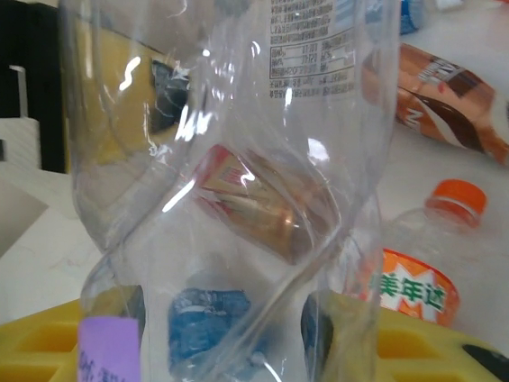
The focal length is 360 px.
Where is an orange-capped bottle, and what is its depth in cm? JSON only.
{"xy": [423, 273], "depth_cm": 18.7}
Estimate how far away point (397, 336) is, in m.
0.071
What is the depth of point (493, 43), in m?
0.329
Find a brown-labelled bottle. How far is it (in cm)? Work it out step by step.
Pixel: (446, 97)
Edges: (440, 140), (468, 70)
Size in pixels = sqrt((468 - 440)**2 + (140 - 70)**2) = 75 px
True size ~ 5.4 cm
Distance = focal length * true size / size in pixels = 360 * 5.4 / 75 = 25.9 cm
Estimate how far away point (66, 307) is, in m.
0.078
